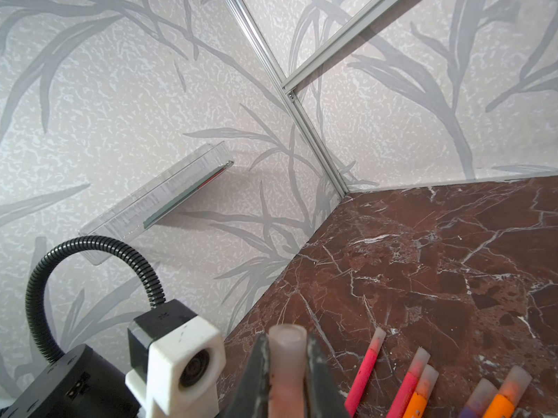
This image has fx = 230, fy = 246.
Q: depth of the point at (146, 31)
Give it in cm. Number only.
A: 59.0
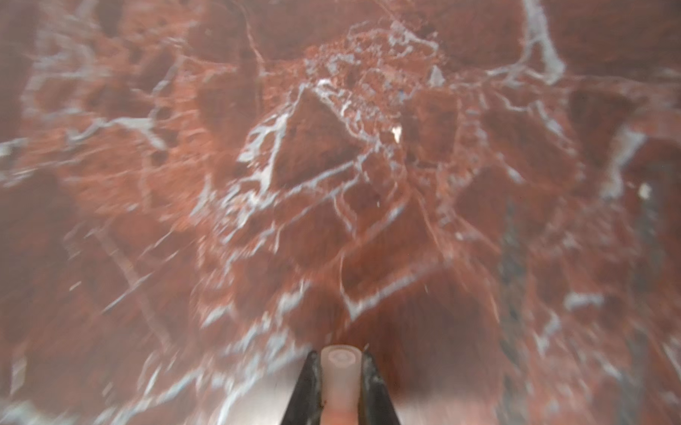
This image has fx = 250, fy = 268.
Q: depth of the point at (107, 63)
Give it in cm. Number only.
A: 12.8
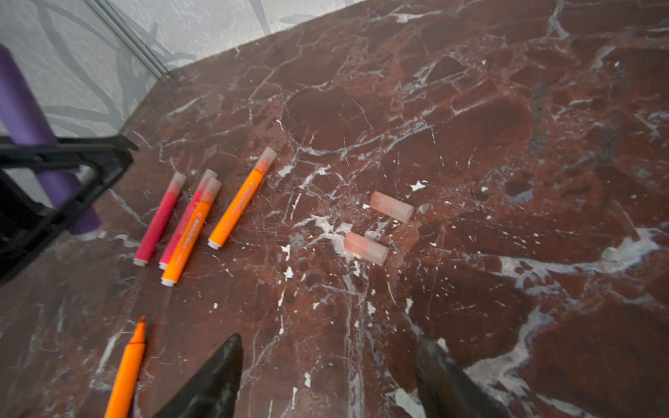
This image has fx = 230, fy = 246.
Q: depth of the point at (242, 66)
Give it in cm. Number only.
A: 49.8
